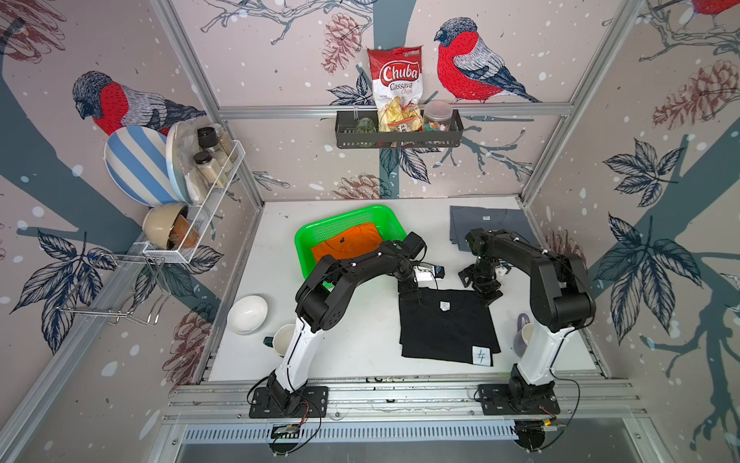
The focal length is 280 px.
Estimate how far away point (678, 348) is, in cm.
64.8
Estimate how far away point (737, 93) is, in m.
0.533
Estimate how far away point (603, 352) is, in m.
0.864
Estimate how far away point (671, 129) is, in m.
0.651
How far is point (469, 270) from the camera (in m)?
0.888
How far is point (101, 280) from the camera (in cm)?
58.4
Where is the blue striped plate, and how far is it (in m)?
(135, 156), 0.657 m
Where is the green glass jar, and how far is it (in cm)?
(365, 124), 91.5 cm
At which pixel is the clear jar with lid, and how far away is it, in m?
(438, 113), 0.839 m
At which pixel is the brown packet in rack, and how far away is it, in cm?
(182, 234), 65.1 cm
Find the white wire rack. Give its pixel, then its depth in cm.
(203, 158), 75.7 cm
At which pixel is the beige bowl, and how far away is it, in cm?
(158, 220), 60.7 cm
